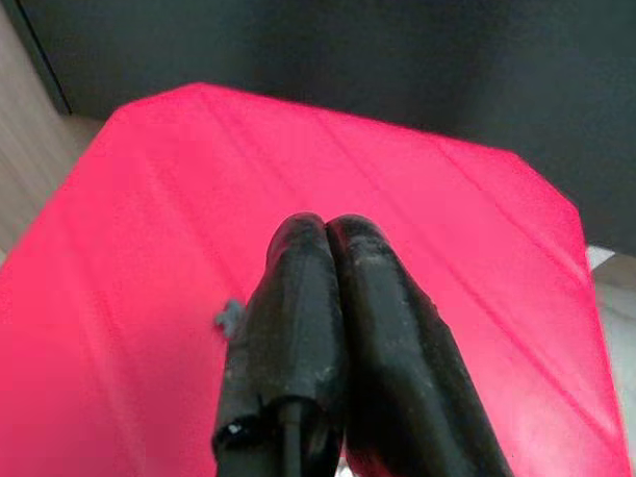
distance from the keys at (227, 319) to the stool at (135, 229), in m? 0.062 m.
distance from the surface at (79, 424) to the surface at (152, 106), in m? 0.166 m.
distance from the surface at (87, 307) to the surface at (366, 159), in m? 0.146 m.
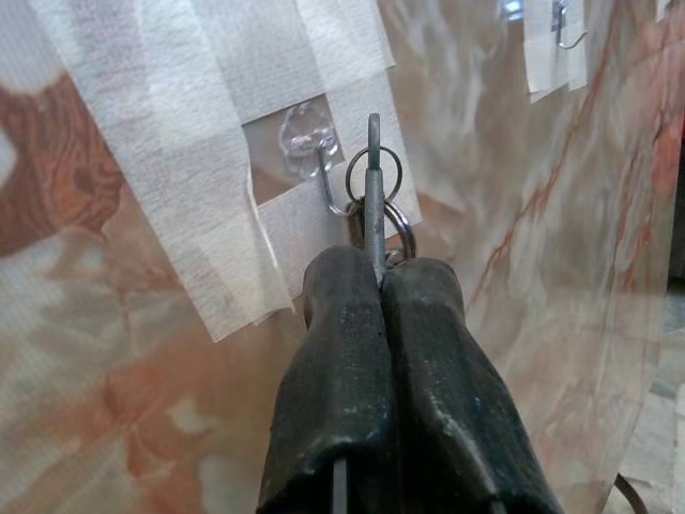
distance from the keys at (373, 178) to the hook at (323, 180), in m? 0.015 m.
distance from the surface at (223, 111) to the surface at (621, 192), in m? 0.410 m.
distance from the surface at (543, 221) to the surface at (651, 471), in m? 0.936 m.
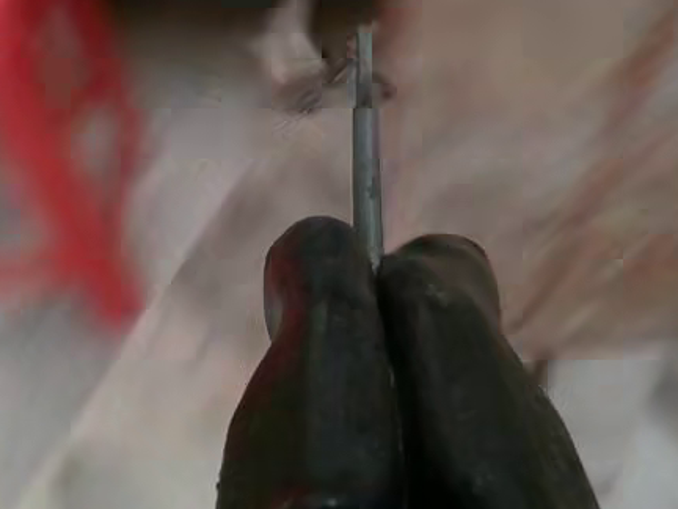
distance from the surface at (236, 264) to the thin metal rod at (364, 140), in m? 0.771 m.
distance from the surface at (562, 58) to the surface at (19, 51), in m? 0.456 m.
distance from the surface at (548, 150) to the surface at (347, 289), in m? 0.304 m.
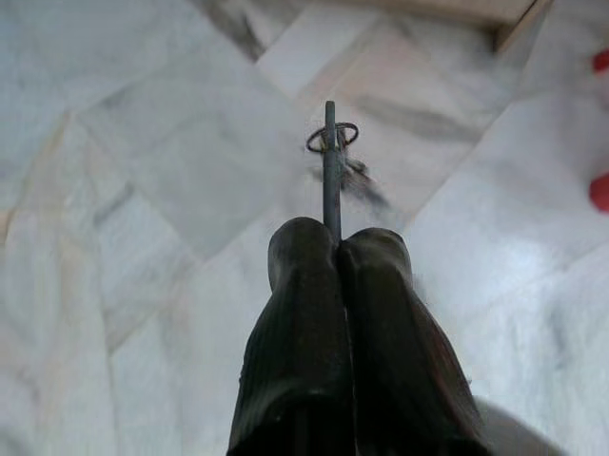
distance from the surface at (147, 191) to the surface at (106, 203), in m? 0.080 m.
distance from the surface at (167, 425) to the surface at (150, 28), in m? 0.782 m.
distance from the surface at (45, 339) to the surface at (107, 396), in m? 0.145 m.
